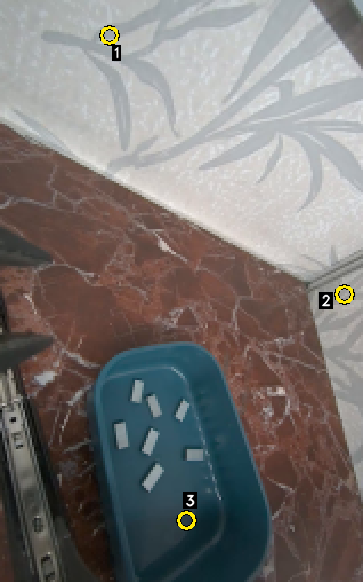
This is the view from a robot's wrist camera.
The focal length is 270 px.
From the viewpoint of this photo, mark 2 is 0.730 m away.
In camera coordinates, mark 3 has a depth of 0.303 m.
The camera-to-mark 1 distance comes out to 0.379 m.
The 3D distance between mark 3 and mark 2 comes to 0.652 m.
